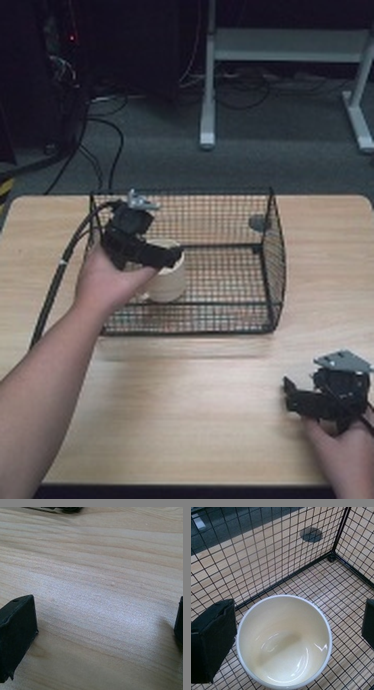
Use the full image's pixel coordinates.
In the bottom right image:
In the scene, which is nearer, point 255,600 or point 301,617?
point 301,617

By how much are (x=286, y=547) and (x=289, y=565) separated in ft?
0.157

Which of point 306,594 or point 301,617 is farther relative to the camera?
point 306,594

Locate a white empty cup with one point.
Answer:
[285,640]

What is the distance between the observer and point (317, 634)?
0.580 ft

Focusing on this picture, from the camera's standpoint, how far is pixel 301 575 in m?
0.296

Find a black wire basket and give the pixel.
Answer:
[349, 556]

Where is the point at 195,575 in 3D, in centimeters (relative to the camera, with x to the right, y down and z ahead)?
(-15.4, -4.2, 29.5)

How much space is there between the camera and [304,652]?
21.9cm

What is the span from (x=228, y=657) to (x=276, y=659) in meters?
0.065

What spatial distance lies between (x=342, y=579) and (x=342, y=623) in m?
0.085

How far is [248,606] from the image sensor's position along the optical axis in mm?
263

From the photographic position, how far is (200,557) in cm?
32.1

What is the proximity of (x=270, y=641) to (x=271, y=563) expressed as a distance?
0.148m

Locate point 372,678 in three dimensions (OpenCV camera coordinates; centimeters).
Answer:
(11.8, 10.5, 21.5)

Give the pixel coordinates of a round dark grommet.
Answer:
(310, 533)

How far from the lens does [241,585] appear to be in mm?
283

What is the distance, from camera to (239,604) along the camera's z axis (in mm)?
260

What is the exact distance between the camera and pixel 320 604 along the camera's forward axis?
269 mm

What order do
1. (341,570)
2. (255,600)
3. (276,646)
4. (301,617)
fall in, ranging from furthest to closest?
1. (341,570)
2. (255,600)
3. (276,646)
4. (301,617)
